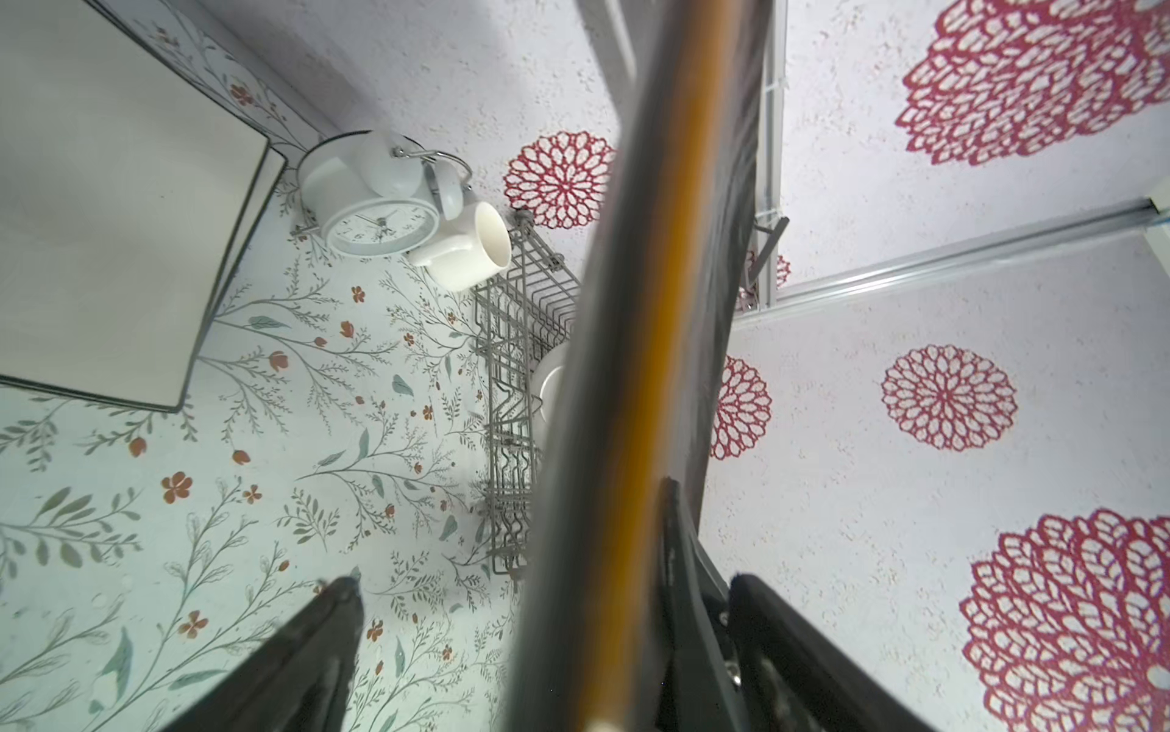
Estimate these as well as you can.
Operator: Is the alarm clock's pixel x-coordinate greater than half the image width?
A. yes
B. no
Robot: B
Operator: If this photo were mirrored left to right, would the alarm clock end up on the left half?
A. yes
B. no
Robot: B
